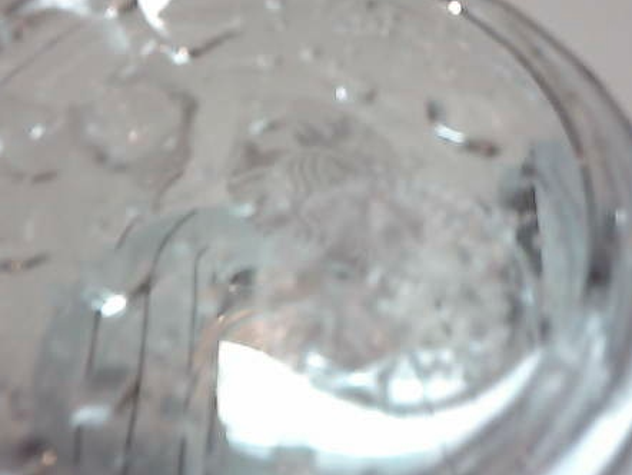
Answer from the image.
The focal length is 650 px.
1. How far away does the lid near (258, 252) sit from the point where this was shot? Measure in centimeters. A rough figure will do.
19 cm.
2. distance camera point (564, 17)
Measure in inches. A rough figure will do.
10 in.
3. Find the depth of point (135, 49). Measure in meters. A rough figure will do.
0.25 m.
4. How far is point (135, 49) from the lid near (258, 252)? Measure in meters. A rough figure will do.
0.11 m.
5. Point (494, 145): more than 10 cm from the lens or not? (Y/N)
Y.
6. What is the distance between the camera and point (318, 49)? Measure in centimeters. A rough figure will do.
24 cm.
